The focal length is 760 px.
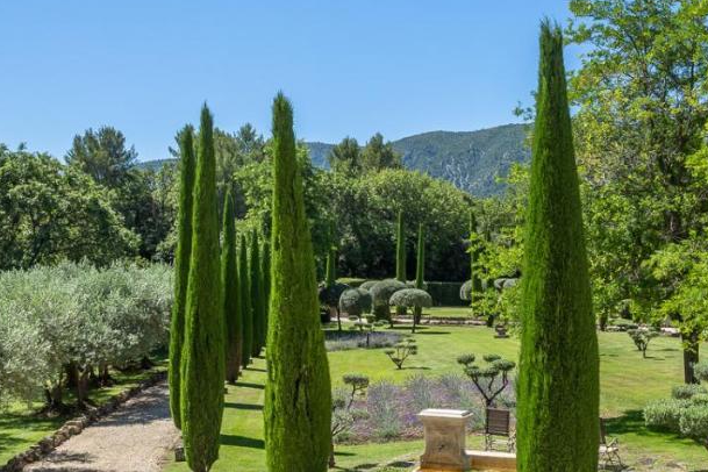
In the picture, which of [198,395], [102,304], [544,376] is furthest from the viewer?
[102,304]

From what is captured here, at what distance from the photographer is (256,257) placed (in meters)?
34.6

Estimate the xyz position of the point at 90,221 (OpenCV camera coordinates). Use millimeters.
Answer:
(-11470, -592, 35190)

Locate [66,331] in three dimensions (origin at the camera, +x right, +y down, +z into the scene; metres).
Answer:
(-6.67, 2.28, 18.75)

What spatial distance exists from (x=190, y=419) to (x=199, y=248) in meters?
3.41

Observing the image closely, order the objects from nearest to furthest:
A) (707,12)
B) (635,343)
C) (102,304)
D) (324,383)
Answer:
(324,383) → (707,12) → (102,304) → (635,343)

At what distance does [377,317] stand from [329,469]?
32.9m

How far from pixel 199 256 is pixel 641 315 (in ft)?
31.6

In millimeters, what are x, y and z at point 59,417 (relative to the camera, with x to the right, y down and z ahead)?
(-7641, 4813, 20900)

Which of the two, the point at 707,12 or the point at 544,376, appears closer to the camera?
the point at 544,376

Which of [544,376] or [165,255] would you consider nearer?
[544,376]

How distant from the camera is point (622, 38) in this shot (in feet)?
60.1

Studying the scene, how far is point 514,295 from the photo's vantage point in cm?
1679

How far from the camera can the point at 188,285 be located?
1605 centimetres

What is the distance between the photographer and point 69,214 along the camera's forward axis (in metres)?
34.1

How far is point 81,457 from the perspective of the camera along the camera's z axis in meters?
16.7

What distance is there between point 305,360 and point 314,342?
0.30 meters

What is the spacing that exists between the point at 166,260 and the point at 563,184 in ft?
149

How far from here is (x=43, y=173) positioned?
111ft

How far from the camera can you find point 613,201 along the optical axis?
16819 millimetres

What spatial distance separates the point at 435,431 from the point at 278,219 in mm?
4523

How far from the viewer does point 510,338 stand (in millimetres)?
36443

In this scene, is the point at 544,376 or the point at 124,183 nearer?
the point at 544,376
